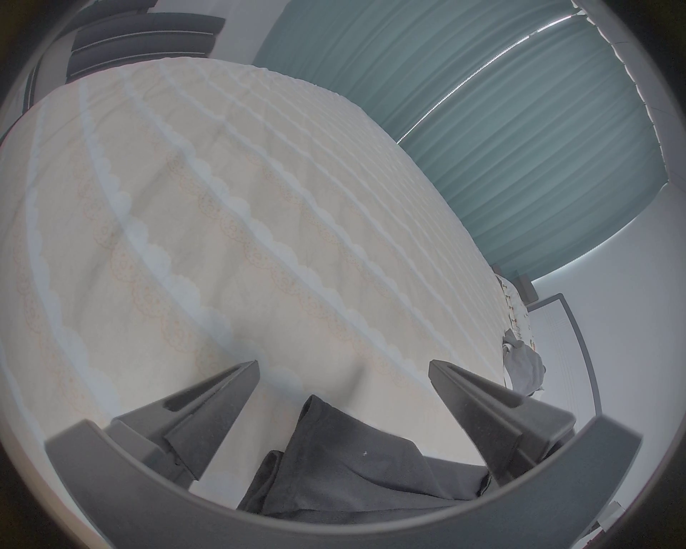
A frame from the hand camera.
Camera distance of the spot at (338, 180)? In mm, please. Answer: 258 mm
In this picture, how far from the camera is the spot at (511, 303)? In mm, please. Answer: 945 mm
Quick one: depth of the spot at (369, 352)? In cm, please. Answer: 16.0 cm
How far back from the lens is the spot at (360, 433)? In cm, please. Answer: 11.1 cm
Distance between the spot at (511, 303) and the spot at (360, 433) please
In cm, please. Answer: 137.8 cm
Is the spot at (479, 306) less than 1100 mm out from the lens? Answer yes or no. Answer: Yes
